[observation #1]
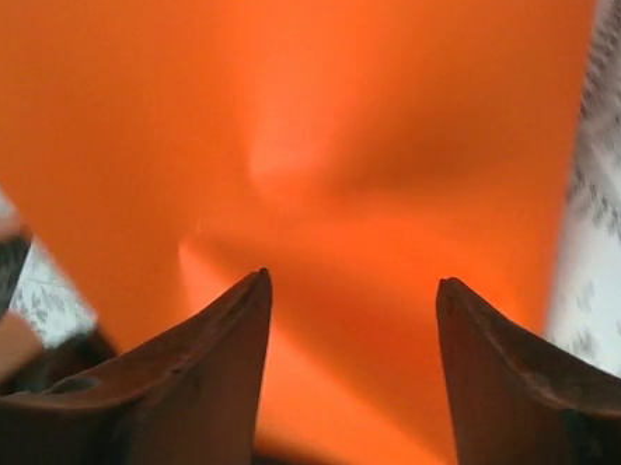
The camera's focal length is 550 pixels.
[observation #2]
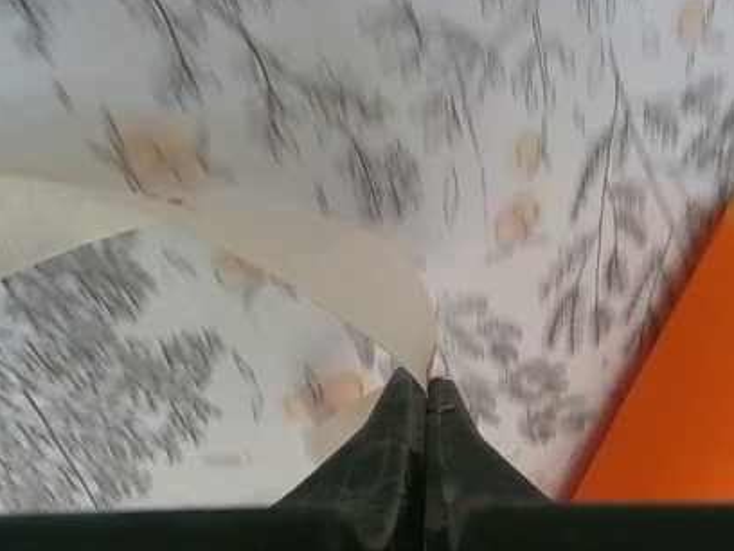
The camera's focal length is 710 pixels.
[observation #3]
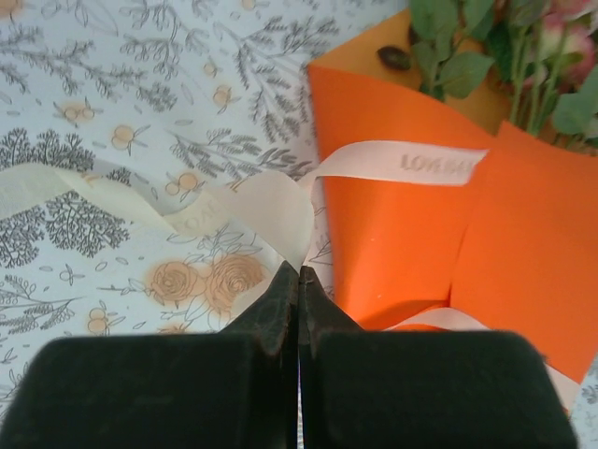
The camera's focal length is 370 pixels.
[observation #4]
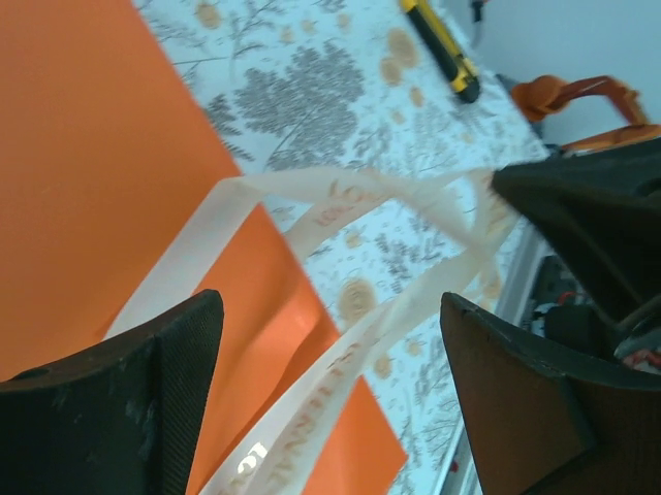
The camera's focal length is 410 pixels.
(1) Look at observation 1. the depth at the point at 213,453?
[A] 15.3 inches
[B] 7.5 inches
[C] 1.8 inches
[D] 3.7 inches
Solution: [D]
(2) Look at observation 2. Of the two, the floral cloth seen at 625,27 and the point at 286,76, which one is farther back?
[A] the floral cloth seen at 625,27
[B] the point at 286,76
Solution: [A]
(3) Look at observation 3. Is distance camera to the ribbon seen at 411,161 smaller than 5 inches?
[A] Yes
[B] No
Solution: [B]
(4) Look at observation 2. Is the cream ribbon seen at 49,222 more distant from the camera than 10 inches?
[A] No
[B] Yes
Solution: [A]
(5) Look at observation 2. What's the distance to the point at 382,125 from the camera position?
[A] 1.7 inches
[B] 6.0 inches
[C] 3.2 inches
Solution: [B]
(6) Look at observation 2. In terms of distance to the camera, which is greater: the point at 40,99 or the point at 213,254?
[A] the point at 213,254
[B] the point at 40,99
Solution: [A]
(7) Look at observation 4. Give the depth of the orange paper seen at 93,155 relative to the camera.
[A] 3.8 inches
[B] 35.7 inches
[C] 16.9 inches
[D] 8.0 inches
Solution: [D]
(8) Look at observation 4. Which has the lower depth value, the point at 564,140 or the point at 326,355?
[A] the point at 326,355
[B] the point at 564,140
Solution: [A]
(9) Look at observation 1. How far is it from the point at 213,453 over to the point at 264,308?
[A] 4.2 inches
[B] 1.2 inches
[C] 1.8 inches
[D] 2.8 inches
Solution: [C]
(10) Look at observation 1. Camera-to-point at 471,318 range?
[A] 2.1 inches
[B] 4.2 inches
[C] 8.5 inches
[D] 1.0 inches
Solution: [B]
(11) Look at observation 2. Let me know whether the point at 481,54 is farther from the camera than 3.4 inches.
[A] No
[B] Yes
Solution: [B]
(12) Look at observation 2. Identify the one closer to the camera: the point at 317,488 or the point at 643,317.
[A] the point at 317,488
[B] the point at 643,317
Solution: [A]
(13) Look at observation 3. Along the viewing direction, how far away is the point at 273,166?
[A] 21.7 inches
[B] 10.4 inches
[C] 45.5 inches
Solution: [B]
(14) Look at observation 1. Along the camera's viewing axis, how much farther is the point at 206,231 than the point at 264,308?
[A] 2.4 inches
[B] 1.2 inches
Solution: [A]
